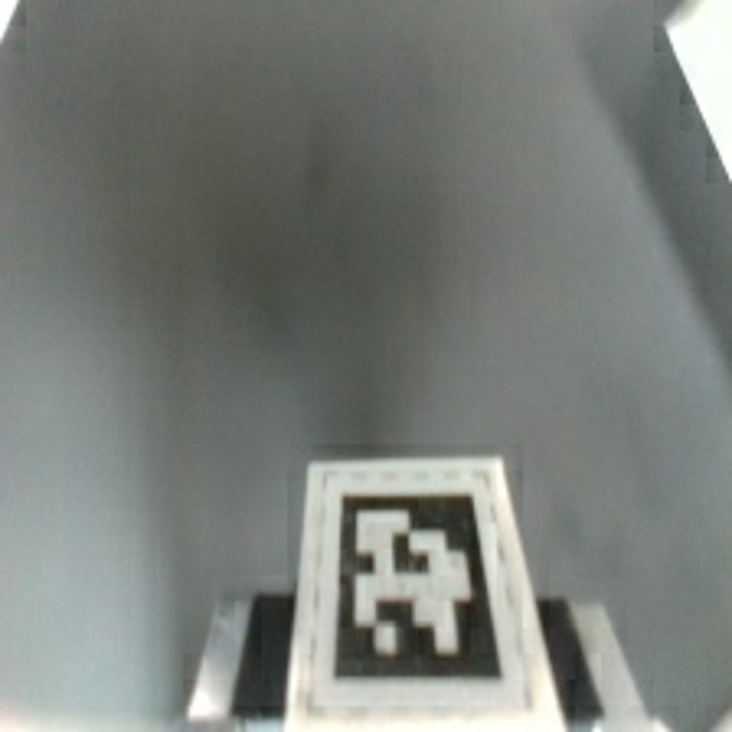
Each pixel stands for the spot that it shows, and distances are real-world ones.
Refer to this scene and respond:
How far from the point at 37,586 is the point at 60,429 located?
1.66 inches

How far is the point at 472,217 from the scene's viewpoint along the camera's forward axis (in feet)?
0.54

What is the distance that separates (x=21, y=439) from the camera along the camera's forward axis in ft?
0.61

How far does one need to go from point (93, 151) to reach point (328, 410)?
0.09 m

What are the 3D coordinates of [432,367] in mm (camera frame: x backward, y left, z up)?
(-177, -21, -1)

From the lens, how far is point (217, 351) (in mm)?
177

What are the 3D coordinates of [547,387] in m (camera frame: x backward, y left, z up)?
(-0.177, -0.060, -0.005)

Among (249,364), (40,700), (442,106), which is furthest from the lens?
(40,700)

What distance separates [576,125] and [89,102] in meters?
0.15

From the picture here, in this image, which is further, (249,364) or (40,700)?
(40,700)

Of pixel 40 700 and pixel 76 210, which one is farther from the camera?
pixel 40 700

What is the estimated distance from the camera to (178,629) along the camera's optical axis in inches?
7.98

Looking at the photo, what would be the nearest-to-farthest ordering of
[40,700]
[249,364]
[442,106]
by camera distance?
1. [442,106]
2. [249,364]
3. [40,700]

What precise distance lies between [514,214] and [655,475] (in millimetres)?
77

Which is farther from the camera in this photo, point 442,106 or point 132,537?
point 132,537

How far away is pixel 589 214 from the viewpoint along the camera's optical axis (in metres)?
0.16

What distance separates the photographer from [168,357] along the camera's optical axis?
0.18m

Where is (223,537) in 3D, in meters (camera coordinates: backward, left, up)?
(-0.193, 0.055, -0.037)

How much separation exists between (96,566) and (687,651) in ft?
0.75

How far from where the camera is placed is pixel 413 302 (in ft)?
0.56

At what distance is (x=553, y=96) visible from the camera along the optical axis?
155 mm

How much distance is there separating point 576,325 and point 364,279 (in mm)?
71

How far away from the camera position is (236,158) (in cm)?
16.1
